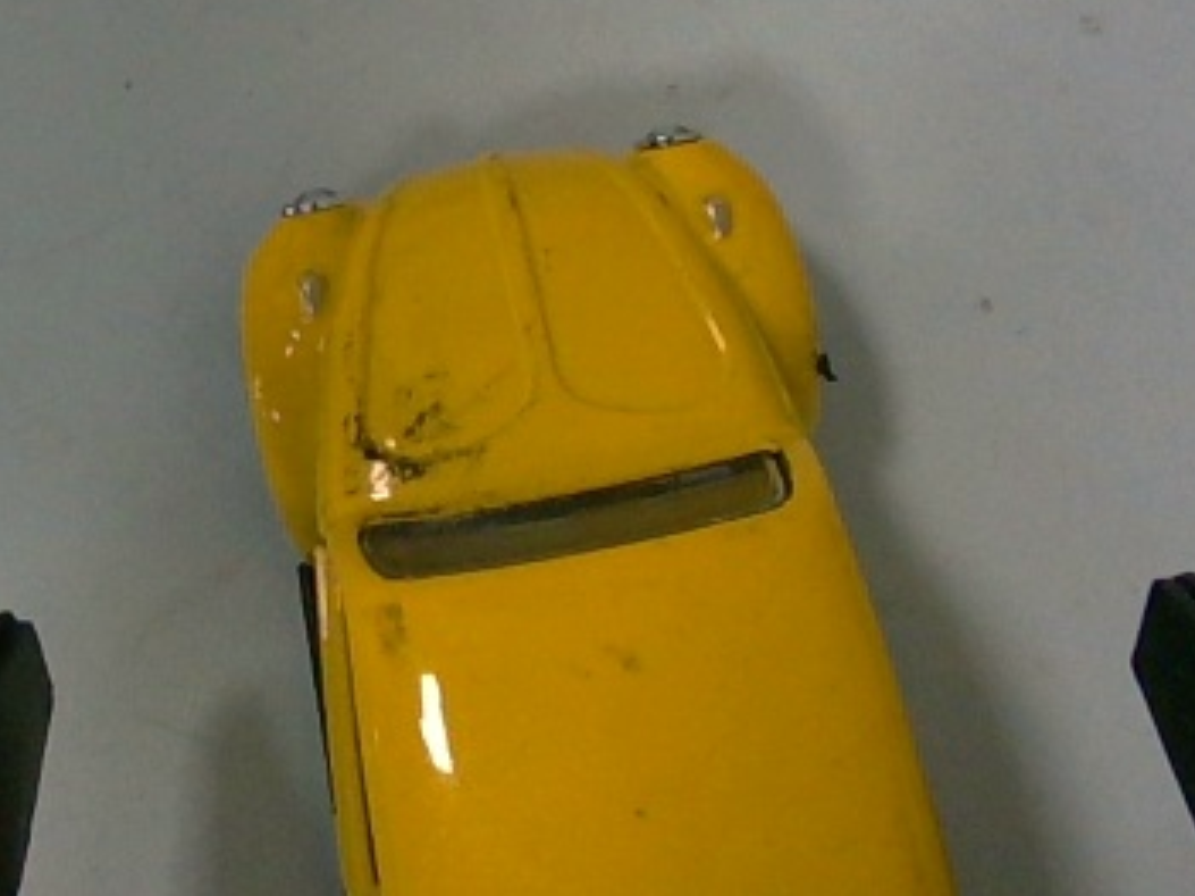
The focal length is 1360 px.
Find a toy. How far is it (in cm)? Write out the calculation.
Position in the image: (611, 642)
Edges: (321, 712), (875, 618)
Span in the image = sqrt((875 - 321)^2 + (712 - 618)^2) = 562 px
Real span: about 4.0 cm
Distance = focal length * real span / span in the image = 1360 * 4.0 / 562 = 9.7 cm
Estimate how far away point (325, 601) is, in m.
0.098
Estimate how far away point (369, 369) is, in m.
0.103
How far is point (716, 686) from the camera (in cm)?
9.1
